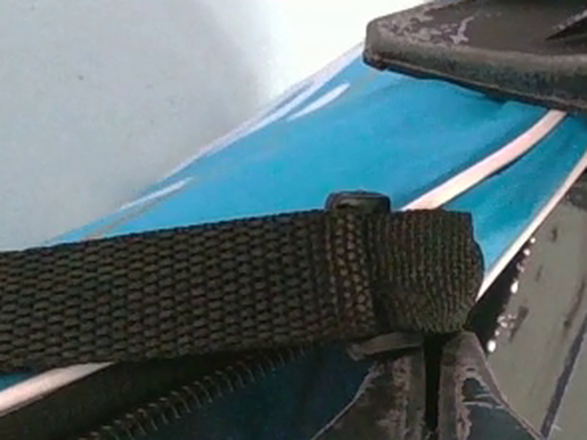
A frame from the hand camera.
Seen from the camera, the spot at (x=323, y=182) lies at a depth of 157 millimetres.
The camera is separated from the spot at (x=247, y=351) by 125 millimetres.
In the real scene, the spot at (x=460, y=395) and the spot at (x=482, y=285) are separated by 36 millimetres, point to point.
